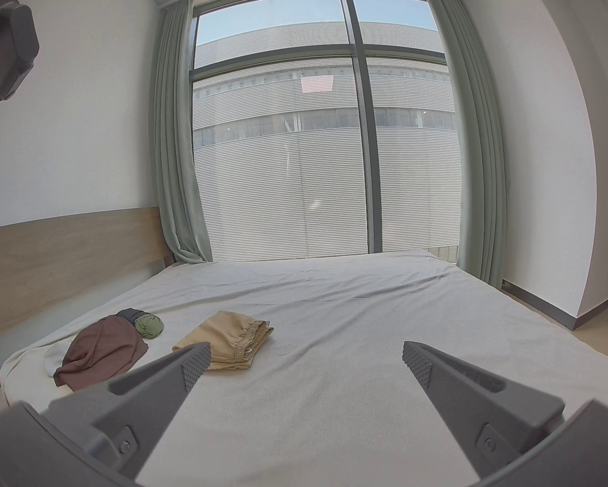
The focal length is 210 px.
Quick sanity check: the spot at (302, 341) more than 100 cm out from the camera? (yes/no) No
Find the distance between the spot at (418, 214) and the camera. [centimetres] Roughly 141.8 cm
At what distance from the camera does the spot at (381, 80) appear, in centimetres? Roughly 127.1 cm
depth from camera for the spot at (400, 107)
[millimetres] Roughly 1289 mm
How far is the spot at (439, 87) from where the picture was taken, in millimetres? Roughly 1215 mm
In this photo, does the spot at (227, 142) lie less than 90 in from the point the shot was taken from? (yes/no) Yes
